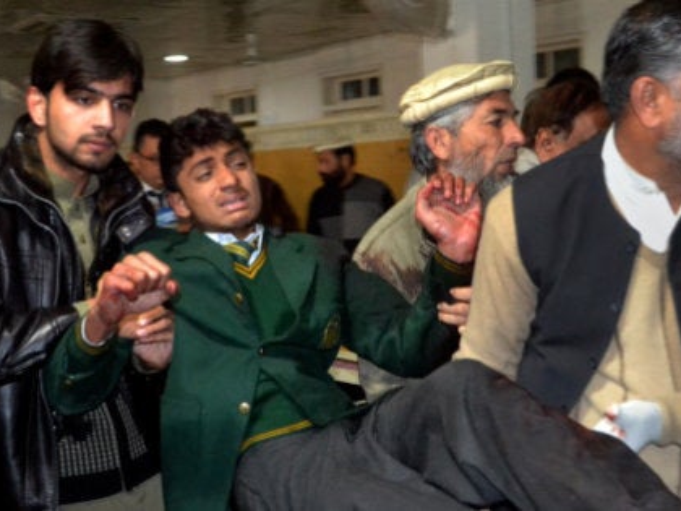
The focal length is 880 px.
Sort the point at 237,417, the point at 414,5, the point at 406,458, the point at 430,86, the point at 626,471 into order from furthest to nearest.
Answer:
the point at 414,5 > the point at 430,86 > the point at 237,417 > the point at 406,458 > the point at 626,471

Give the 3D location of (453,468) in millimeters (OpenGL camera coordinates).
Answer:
(162, -306, -1266)

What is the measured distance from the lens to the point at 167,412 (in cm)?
176

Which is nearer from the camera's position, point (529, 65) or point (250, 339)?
point (250, 339)

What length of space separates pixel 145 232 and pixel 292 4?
5427 millimetres

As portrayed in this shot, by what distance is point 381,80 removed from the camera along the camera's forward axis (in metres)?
8.76

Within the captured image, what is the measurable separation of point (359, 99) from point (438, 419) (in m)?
8.21

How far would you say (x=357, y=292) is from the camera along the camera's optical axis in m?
1.98

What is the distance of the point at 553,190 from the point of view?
1493mm

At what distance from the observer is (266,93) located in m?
10.6

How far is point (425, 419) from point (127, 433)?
84cm

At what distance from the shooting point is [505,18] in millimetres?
4804

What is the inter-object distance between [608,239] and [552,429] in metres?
0.40

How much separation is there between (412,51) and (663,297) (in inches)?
275

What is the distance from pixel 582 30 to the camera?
6.47 metres

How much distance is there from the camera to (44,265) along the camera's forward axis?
5.87 ft

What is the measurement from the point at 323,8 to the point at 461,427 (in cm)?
645

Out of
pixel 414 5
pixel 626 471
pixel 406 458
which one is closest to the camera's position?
pixel 626 471

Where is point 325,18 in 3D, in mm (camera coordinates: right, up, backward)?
(-131, 2053, -7692)

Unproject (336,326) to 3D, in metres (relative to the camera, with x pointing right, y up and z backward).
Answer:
(-0.01, -0.15, -1.90)

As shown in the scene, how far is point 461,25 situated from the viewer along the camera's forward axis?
4.73 meters

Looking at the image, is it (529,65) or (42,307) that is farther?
(529,65)

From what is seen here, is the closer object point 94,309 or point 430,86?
point 94,309
